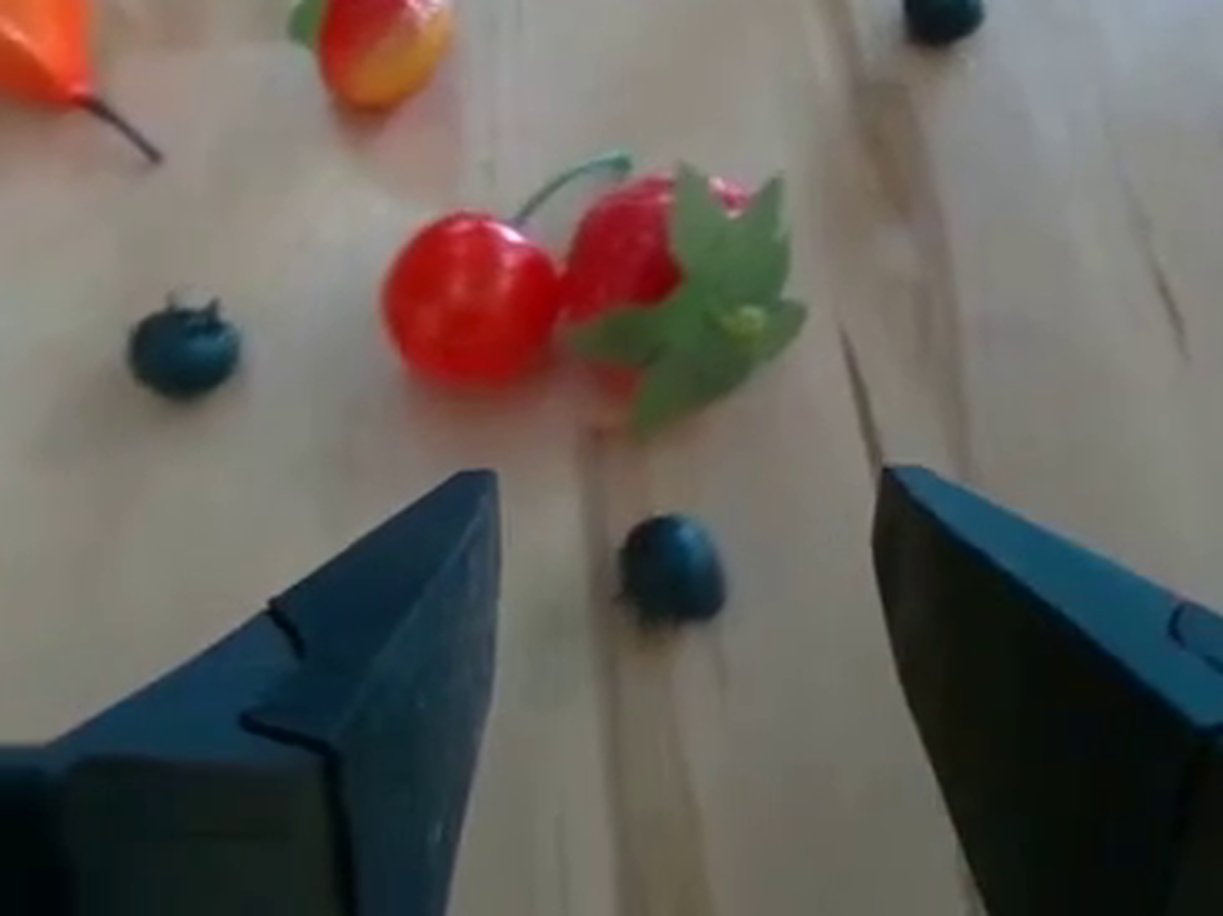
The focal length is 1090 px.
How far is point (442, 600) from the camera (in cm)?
7.9
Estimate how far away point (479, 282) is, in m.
0.15
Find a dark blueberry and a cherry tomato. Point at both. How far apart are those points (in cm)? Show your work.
Dark blueberry: at (669, 566), depth ≈ 14.3 cm
Cherry tomato: at (466, 295), depth ≈ 15.2 cm
Gap across the image ≈ 4.6 cm
Depth gap = 15.2 - 14.3 = 0.9 cm
Total distance = √(gap across the image² + depth gap²) = √(4.6² + 0.9²) = 4.7 cm
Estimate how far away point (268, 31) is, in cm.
19.7
